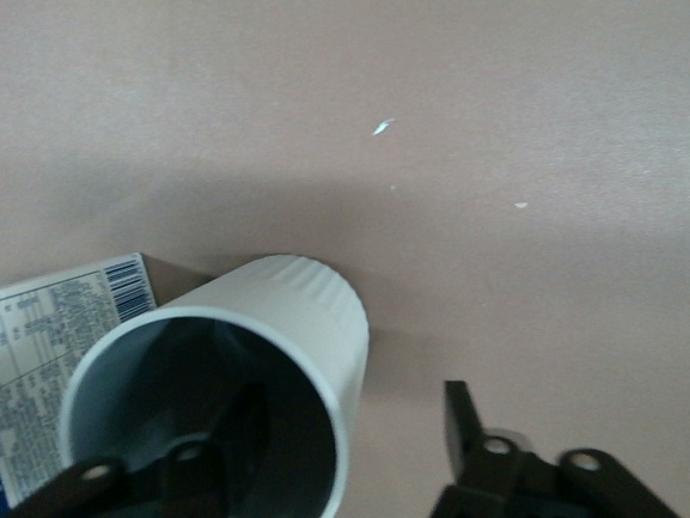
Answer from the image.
**Question:** Which horizontal and vertical shift centers the end effector on the cup at pixel (299, 303)?
**Answer:** left: 0.02 m, up: 0.04 m

